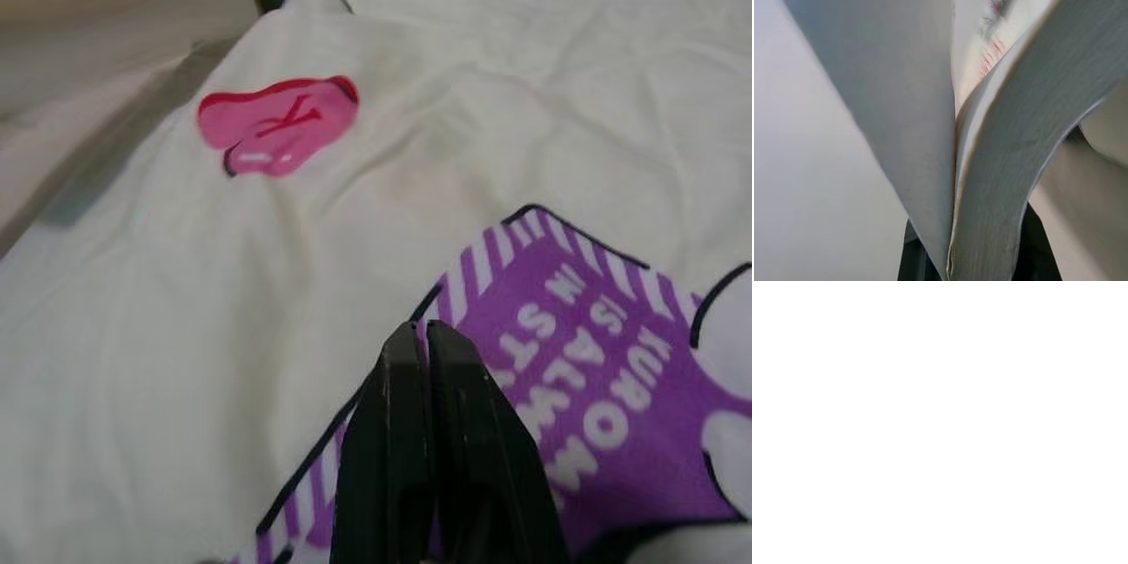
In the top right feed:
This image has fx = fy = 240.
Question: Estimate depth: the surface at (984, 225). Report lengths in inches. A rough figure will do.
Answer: 2 inches

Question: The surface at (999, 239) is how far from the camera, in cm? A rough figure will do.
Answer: 6 centimeters

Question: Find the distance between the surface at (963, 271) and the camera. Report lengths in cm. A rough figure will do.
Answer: 6 centimeters

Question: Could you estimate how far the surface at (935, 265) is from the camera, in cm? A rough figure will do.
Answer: 6 centimeters

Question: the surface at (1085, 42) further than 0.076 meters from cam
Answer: no

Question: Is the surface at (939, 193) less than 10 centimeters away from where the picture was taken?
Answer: yes

